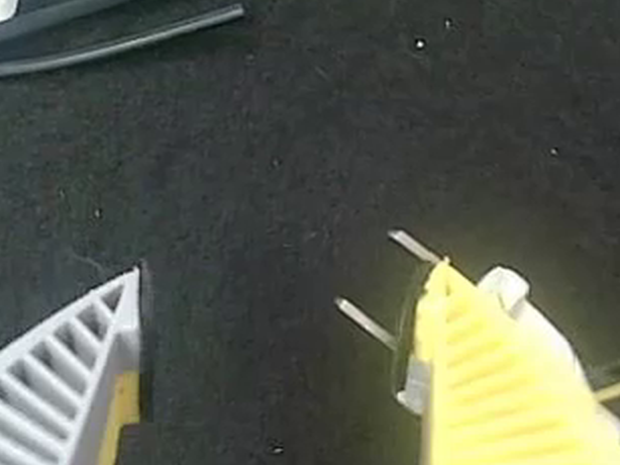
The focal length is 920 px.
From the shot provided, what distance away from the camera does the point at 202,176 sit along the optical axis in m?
0.218

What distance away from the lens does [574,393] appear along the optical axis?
93 mm

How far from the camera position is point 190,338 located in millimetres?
202

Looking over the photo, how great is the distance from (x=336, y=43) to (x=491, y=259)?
0.069m

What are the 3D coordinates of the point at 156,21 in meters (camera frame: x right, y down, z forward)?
(-0.040, -0.055, 0.233)

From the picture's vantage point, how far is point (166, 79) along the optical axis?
227 mm

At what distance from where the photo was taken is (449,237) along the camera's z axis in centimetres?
22.3

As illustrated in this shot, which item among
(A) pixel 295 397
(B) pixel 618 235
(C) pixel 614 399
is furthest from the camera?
(B) pixel 618 235

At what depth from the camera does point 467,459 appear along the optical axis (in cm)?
8.7

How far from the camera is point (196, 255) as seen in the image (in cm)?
21.0

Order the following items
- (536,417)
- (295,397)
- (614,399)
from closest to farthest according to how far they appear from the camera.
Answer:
(536,417)
(614,399)
(295,397)

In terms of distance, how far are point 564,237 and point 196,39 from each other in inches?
4.09

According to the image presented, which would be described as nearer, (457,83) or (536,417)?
(536,417)

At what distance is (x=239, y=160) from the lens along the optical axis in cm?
22.1

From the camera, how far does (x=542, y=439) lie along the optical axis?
0.088m

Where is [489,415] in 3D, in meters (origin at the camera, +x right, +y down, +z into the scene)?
(0.017, 0.017, 0.091)

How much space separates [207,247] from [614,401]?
10.1 cm

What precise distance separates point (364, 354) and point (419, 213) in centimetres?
3.8

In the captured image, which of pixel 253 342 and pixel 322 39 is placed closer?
pixel 253 342

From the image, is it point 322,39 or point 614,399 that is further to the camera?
point 322,39

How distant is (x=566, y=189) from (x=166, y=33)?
0.108 m

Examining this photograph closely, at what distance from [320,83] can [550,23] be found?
0.069 m

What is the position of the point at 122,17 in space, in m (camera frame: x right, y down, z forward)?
(-0.048, -0.055, 0.231)
